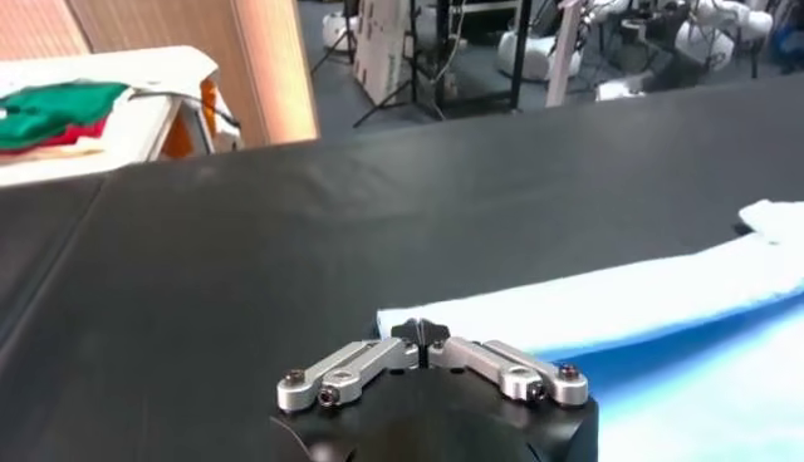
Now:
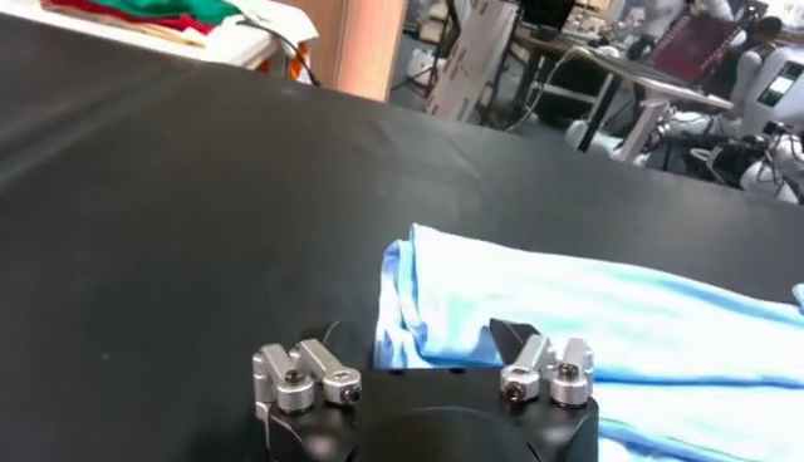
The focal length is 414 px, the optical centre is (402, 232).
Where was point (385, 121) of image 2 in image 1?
[311, 166]
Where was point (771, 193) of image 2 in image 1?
[705, 50]
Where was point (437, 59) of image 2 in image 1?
[349, 19]
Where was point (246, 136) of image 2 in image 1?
[181, 250]
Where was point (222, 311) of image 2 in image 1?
out of view
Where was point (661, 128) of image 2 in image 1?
[587, 19]
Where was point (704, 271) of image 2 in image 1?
[653, 213]
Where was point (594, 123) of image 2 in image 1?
[522, 30]
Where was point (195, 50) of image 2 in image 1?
[97, 159]
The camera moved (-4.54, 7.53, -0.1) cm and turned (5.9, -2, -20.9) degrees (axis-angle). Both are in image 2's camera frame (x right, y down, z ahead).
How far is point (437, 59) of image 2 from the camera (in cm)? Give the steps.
Same point in image 1: (349, 19)
Lens distortion: small
With the camera's turn undone = (349, 19) rotated by (-5.9, 2, 20.9) degrees = (434, 68)
Disparity in y = 68 - 59 = 9 px, too small to triangulate
Estimated depth ≈ 341.4 cm
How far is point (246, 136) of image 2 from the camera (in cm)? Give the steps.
Same point in image 1: (181, 250)
Lens distortion: small
With the camera's turn undone = (181, 250) rotated by (-5.9, 2, 20.9) degrees = (199, 215)
Disparity in y = 215 - 136 = 79 px
Pixels from centre = 215 - 232 = -17 px
Depth = (focal length * move down - pixels from centre * move ahead) / disparity = (414 * 7.53 - (-17) * (-0.1)) / 79 = (3117.42 - 1.7) / 79 = 3115.72 / 79 = 39.4 cm
